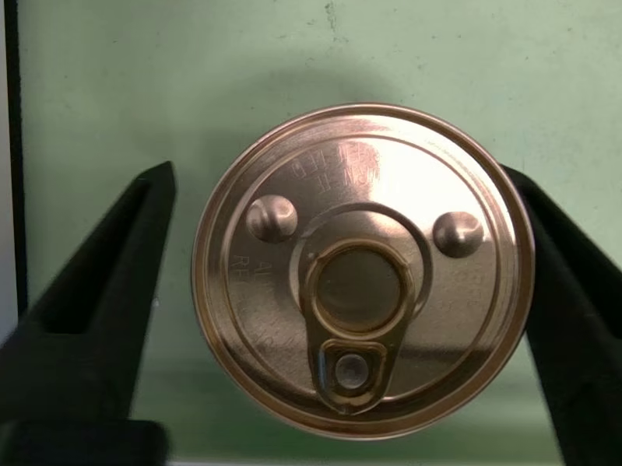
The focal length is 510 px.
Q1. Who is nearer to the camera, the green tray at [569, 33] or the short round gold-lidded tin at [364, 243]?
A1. the short round gold-lidded tin

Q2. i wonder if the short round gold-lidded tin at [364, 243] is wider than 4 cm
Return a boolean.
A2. true

